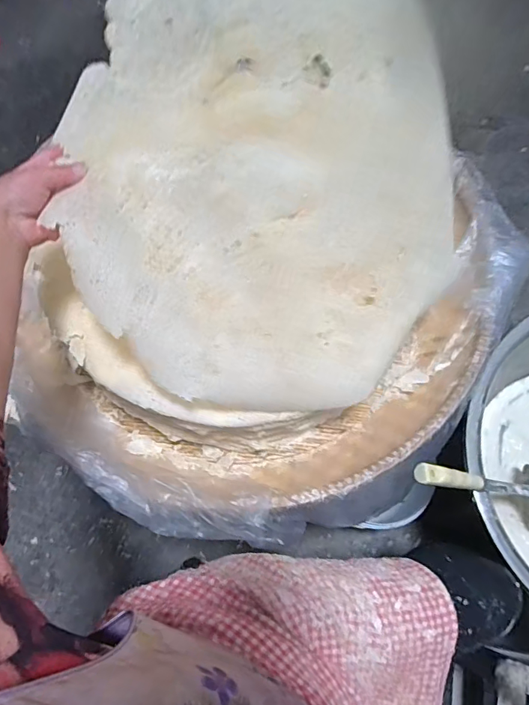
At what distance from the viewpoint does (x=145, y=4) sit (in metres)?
0.518

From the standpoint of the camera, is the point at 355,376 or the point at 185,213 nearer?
the point at 185,213

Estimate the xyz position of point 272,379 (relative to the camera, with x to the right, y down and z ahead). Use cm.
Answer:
(0.8, 3.6, 53.1)

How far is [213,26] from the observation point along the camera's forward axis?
535mm

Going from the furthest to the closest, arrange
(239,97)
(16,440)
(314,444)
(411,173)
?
(16,440) > (314,444) > (411,173) > (239,97)

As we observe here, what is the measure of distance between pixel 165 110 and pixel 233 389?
1.002 feet

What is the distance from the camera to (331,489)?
2.061 feet

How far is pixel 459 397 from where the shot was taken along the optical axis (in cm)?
69.0

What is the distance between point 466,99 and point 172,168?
1.332 meters

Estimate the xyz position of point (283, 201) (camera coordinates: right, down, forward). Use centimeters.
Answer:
(1.8, -15.9, 53.8)

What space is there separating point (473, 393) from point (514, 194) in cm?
93.0

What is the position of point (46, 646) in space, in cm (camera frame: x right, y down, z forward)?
(-10.0, 13.5, 18.8)

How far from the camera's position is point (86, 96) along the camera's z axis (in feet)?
1.694

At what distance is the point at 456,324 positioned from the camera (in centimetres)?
78.0

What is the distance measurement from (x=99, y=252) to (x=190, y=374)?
0.492 feet

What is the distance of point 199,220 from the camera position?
20.26 inches

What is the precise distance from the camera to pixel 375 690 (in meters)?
0.471

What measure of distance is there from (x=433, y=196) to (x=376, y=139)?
0.352 ft

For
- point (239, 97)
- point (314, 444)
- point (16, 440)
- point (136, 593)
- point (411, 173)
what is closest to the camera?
point (136, 593)

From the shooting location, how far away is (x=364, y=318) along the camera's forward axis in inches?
22.76

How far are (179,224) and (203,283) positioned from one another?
0.213 feet

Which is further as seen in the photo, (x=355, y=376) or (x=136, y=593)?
(x=355, y=376)
